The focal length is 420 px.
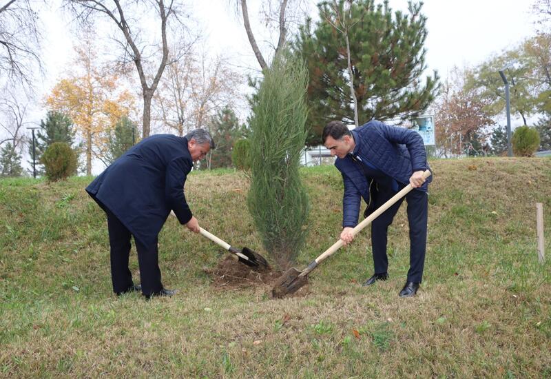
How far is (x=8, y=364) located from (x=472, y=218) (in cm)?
761

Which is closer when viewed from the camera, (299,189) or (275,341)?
(275,341)

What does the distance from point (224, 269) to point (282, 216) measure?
107 centimetres

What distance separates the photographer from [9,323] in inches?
133

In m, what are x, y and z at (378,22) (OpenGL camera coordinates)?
(3.20, 5.19, -12.95)

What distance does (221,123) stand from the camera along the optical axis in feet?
101

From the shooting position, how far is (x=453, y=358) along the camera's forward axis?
299 centimetres

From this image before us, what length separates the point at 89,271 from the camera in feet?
19.4

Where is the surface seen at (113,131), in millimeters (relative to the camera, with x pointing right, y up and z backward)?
(-12337, 4374, -31688)

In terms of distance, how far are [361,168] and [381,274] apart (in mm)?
1367

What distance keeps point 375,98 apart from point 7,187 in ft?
34.8

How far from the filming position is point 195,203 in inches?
308

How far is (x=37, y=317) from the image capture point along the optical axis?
3.56 m

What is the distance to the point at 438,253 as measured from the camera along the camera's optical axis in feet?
21.3

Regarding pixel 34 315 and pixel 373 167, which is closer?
pixel 34 315

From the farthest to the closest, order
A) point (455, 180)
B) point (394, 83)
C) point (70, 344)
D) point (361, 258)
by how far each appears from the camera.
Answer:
1. point (394, 83)
2. point (455, 180)
3. point (361, 258)
4. point (70, 344)

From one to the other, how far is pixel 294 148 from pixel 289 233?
1111 millimetres

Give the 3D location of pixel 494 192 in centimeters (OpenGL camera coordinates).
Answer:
(471, -7, -894)

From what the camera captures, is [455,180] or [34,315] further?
[455,180]

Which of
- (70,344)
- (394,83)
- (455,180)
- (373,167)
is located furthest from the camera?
(394,83)

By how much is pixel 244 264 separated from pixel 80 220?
3.41 metres

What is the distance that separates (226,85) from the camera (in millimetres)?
33031

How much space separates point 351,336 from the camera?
10.6ft
